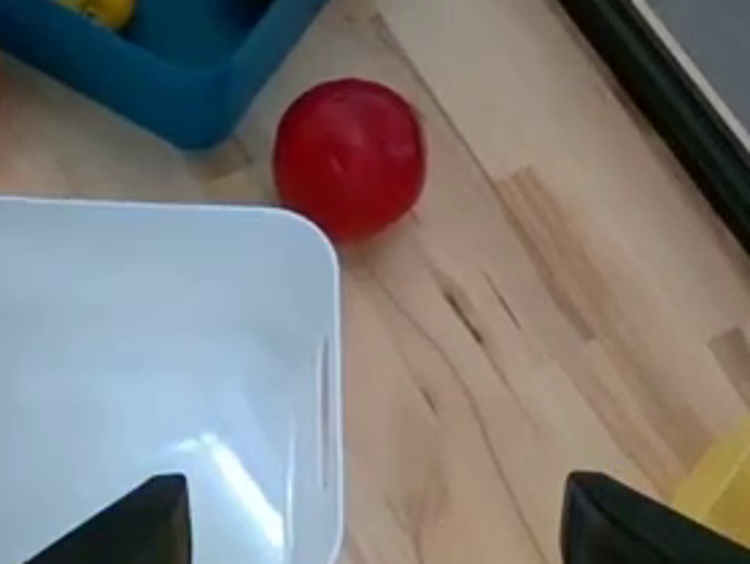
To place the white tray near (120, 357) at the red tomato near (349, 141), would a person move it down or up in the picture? up
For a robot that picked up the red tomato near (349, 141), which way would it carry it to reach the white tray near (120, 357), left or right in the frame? left
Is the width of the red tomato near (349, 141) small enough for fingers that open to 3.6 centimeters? nope
